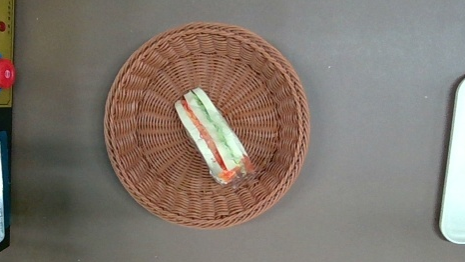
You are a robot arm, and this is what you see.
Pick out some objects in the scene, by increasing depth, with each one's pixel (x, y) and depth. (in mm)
wrapped sandwich: [227, 160], 491 mm
round wicker basket: [260, 95], 574 mm

